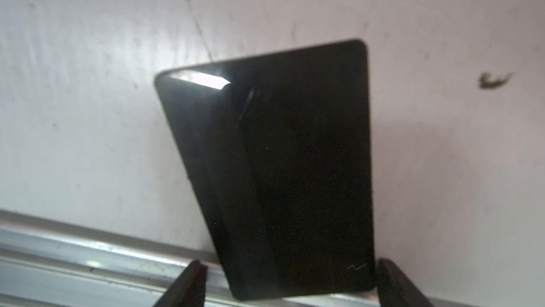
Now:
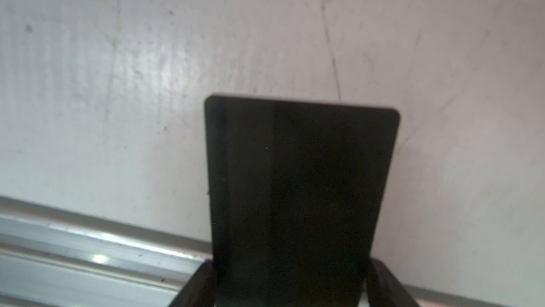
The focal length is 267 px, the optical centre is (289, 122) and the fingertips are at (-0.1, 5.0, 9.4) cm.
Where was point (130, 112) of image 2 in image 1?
[18, 109]
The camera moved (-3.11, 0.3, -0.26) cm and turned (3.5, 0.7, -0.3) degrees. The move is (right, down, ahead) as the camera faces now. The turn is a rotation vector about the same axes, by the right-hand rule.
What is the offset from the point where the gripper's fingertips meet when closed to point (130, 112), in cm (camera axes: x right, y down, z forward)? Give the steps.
Same point in image 1: (18, 109)
Lens distortion: small
Without the rotation = (18, 109) rotated by (-3.5, -0.7, 0.3) degrees = (12, 124)
Shift in x = 12 - 130 = -118 px
Pixels from centre = 12 - 289 = -277 px
Depth = (focal length × move right - pixels from centre × move ahead) / shift = (267 × (-3.11) - (-277) × (-0.26)) / (-118) = (-830.37 - 72.02) / (-118) = -902.39 / (-118) = 7.6 cm
Right of the camera = (x - centre x) × depth / focal length = (130 - 289) × 7.6 / 267 = -4.5 cm
Down from the camera = (y - centre y) × depth / focal length = (112 - 122) × 7.6 / 267 = -0.3 cm
From the fingertips = (right, down, depth) - fingertips = (-4.5, -0.3, 7.6) - (-0.1, 5.0, 9.4) = (-4.4, -5.3, -1.8) cm
Between the fingers? no
